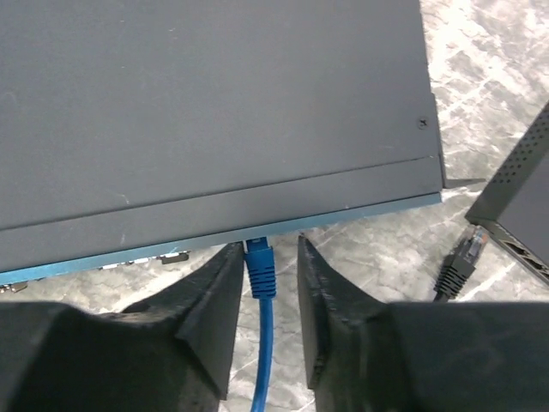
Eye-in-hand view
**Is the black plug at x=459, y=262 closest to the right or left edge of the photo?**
Right.

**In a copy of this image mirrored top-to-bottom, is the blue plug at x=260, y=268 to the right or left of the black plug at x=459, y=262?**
Left.

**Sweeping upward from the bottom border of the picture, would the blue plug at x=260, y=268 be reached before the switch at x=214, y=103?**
Yes.

